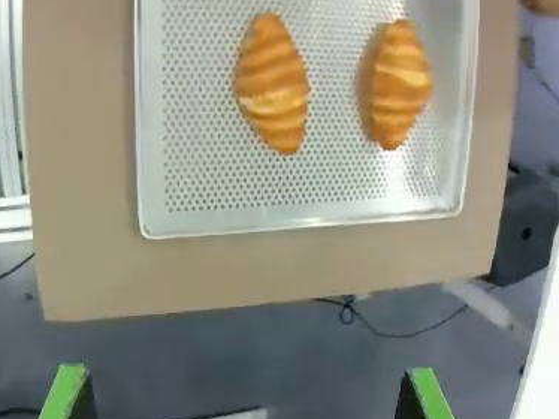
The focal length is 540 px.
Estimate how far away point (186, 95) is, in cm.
54.0
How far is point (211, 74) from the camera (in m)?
0.540
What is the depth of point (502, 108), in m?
0.655
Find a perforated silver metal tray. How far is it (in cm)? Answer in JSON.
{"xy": [209, 177], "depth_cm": 57.3}
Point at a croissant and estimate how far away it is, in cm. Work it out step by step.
Pixel: (272, 90)
Opposite edges: (272, 14), (272, 147)
Span in pixels = 147 - 14 = 133 px
Actual span: about 13.7 cm
Depth = focal length * actual span / span in pixels = 540 * 13.7 / 133 = 55.6 cm
